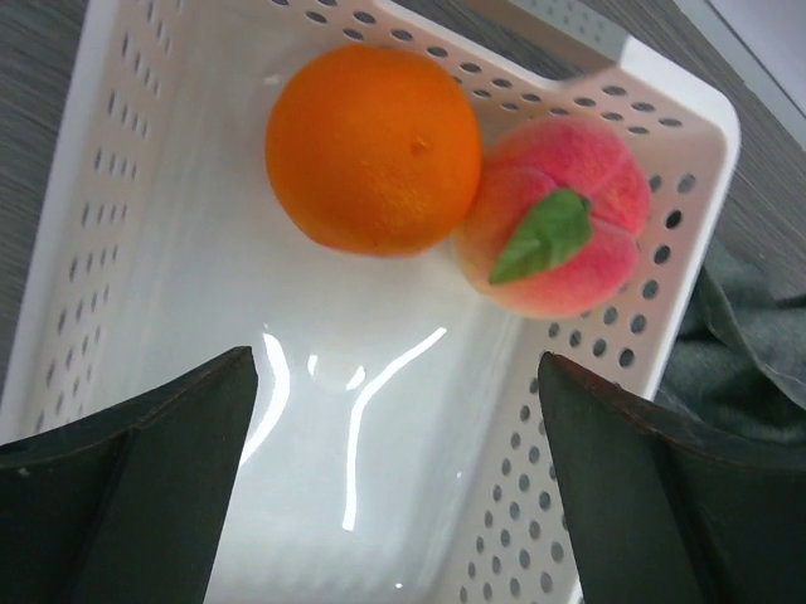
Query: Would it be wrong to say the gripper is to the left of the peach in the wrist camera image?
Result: No
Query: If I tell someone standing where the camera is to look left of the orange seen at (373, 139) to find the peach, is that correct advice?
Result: No
